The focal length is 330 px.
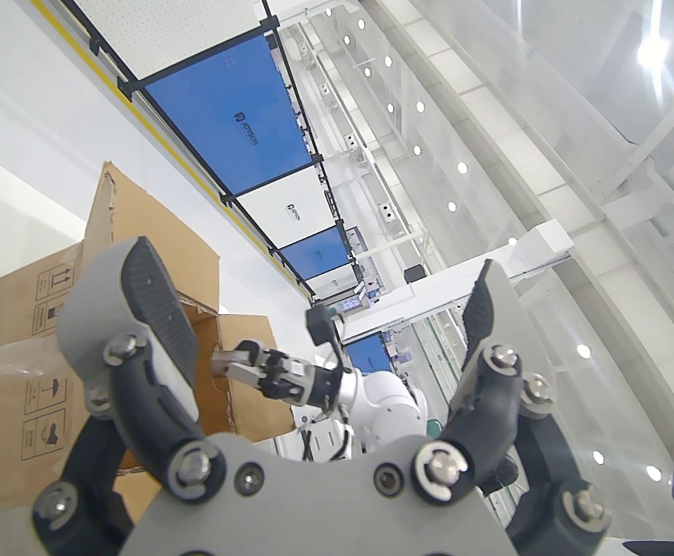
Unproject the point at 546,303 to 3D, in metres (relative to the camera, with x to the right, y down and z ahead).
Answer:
(3.737, 0.446, 6.090)

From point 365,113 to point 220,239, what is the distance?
20.726 ft

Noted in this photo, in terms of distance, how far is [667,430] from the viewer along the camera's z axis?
4.806 m

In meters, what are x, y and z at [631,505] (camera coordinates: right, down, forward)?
(4.663, 3.633, 5.282)

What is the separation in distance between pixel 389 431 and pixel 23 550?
1.441ft

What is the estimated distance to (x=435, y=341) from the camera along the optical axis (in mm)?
7377

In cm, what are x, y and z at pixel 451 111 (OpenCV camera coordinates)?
(224.2, -324.4, 625.0)

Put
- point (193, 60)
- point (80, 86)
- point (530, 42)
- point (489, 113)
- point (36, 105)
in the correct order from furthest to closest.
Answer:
point (489, 113) > point (530, 42) > point (193, 60) > point (80, 86) > point (36, 105)

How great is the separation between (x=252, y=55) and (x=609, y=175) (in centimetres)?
522.3

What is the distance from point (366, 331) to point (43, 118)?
230.03 inches

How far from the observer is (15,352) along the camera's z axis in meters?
0.297

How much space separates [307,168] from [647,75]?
4244 millimetres

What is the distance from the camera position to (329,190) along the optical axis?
12.847 feet

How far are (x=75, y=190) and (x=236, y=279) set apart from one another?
1746mm

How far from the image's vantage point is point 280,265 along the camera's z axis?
194.34 inches

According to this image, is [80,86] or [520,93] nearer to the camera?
[80,86]

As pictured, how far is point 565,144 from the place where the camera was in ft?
16.742

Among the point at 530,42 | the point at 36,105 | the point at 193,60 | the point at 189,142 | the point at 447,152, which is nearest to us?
the point at 36,105

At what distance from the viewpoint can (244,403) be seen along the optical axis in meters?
0.566

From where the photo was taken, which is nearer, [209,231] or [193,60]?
[193,60]

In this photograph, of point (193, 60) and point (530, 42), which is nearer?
point (193, 60)

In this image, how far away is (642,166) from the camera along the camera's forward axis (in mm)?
4301

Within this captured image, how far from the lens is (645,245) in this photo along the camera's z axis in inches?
188.80
